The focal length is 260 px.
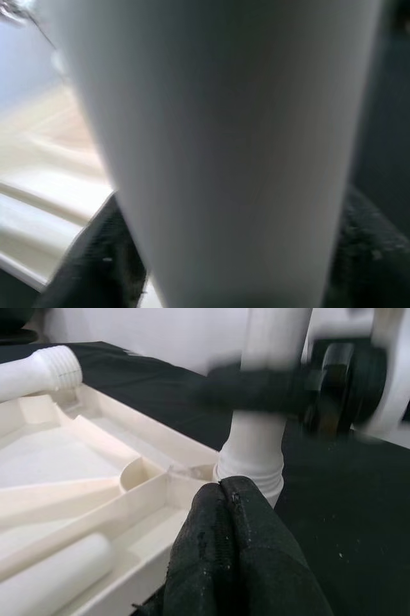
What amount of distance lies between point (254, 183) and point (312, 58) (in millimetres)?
23

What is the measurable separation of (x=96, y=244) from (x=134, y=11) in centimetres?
5.0

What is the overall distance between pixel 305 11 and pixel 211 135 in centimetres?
2.3

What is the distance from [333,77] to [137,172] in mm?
41

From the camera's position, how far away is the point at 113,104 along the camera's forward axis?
50 mm

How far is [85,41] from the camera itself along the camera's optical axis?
46 mm

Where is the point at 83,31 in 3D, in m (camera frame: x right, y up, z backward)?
(-0.021, 0.020, -0.045)

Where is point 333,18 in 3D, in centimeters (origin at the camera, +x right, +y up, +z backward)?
(2.0, 2.1, -4.1)

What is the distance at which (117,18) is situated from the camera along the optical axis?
0.04 metres

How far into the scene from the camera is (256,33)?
0.04m

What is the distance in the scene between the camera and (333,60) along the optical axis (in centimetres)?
4.3

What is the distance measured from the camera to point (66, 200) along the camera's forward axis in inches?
10.00

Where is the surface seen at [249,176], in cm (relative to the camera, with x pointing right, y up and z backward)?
(0.8, -0.5, -4.7)

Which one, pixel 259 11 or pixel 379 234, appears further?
pixel 379 234

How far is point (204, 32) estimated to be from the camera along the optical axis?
0.124 feet

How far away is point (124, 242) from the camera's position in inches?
2.49

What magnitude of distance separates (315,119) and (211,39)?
22 mm

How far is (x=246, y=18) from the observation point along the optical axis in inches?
1.45
